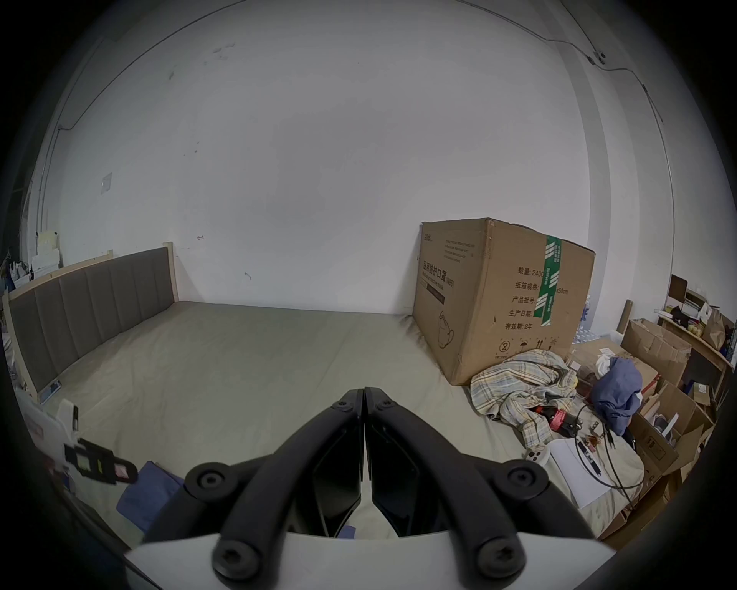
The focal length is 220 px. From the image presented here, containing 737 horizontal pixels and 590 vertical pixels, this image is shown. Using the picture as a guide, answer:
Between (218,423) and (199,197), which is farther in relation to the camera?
(199,197)

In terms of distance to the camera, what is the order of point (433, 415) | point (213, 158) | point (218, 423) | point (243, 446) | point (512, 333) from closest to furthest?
point (243, 446), point (218, 423), point (433, 415), point (512, 333), point (213, 158)

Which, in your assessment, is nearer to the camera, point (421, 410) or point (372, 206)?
point (421, 410)

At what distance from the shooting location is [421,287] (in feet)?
3.43

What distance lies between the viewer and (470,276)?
22.17 inches

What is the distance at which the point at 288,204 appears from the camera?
1.00 meters

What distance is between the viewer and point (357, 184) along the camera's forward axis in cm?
98.9

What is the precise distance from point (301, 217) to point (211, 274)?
654mm

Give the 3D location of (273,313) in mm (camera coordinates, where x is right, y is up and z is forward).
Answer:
(-483, -89, 1038)

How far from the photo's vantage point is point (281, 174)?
37.39 inches

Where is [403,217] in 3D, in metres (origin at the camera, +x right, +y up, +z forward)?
(0.176, 0.396, 1.047)

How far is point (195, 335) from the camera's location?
0.72 m

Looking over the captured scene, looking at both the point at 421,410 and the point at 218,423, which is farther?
the point at 421,410

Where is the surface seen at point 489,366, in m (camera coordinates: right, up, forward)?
(0.375, -0.219, 0.589)

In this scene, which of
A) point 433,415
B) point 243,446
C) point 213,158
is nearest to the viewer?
point 243,446

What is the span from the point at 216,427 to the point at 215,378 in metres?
0.20

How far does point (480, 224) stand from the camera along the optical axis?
505 mm

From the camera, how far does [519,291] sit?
522mm

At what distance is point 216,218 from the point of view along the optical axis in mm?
985

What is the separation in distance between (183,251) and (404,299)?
1383mm

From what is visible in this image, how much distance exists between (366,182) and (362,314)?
67.1cm

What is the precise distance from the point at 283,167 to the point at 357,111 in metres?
0.49

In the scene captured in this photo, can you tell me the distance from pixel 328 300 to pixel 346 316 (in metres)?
0.15
